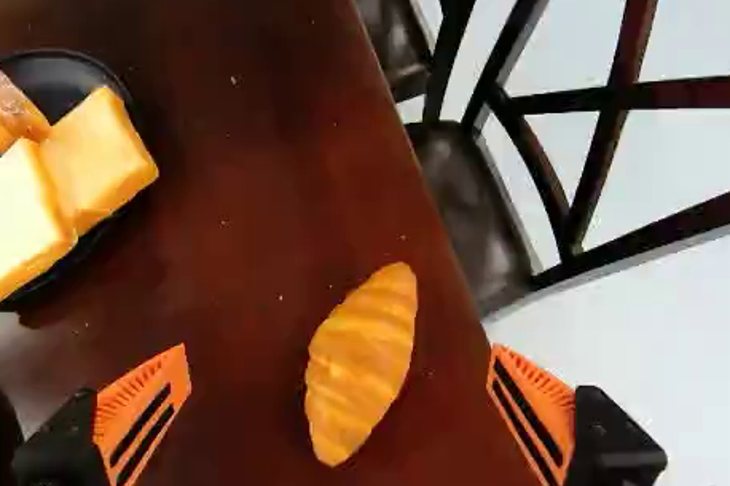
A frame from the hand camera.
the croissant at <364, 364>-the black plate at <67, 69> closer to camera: The croissant.
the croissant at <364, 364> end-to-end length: 5.0 inches.
